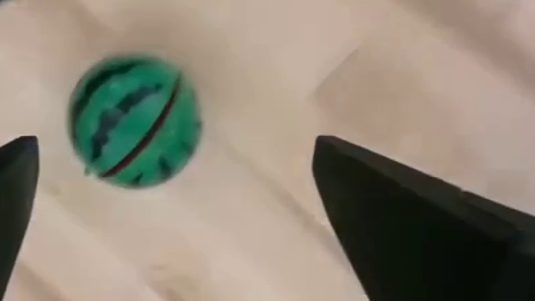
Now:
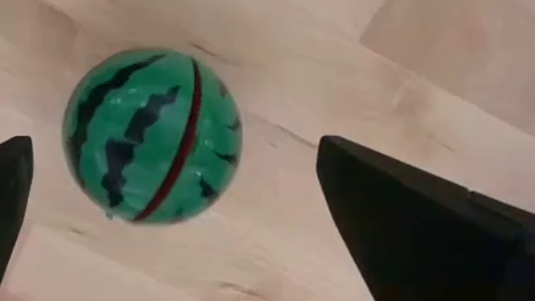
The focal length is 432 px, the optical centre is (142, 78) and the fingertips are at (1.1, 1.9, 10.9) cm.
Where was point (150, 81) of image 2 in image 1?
[143, 76]
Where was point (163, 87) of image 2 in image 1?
[151, 82]
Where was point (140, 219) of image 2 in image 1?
[107, 175]
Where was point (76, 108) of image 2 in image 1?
[86, 83]
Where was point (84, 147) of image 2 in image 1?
[84, 111]
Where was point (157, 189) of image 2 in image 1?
[126, 154]
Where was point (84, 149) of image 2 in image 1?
[83, 113]
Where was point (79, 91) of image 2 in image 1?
[91, 72]
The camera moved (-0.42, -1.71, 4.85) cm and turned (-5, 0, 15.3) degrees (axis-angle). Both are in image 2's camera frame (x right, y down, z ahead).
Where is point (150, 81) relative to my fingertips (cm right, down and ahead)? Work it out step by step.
Same point in image 1: (143, 76)
Lens distortion: small
With the camera's turn undone = (143, 76) rotated by (5, 0, -15.3) degrees = (137, 38)
Disparity in y = 38 - 81 = -43 px
Pixels from centre = 38 - 78 = -40 px
Depth = (focal length * move down - pixels from centre * move ahead) / disparity = (432 * (-1.71) - (-40) * 4.85) / (-43) = (-738.72 - (-194)) / (-43) = -544.72 / (-43) = 12.7 cm
Right of the camera = (x - centre x) * depth / focal length = (150 - 142) * 12.7 / 432 = 0.2 cm
Down from the camera = (y - centre y) * depth / focal length = (81 - 78) * 12.7 / 432 = 0.1 cm
From the fingertips = (right, down, depth) - fingertips = (0.2, 0.1, 12.7) - (1.1, 1.9, 10.9) = (-0.9, -1.8, 1.8) cm
Between the fingers? no
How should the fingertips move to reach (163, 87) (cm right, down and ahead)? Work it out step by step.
Same point in image 1: (151, 82)
Lens distortion: small
With the camera's turn undone = (151, 82) rotated by (5, 0, -15.3) degrees = (147, 42)
Disparity in y = 42 - 87 = -45 px
Pixels from centre = 42 - 78 = -36 px
Depth = (focal length * move down - pixels from centre * move ahead) / disparity = (432 * (-1.71) - (-36) * 4.85) / (-45) = (-738.72 - (-174.6)) / (-45) = -564.12 / (-45) = 12.5 cm
Right of the camera = (x - centre x) * depth / focal length = (163 - 142) * 12.5 / 432 = 0.6 cm
Down from the camera = (y - centre y) * depth / focal length = (87 - 78) * 12.5 / 432 = 0.3 cm
From the fingertips = (right, down, depth) - fingertips = (0.6, 0.3, 12.5) - (1.1, 1.9, 10.9) = (-0.5, -1.6, 1.6) cm
Between the fingers? no
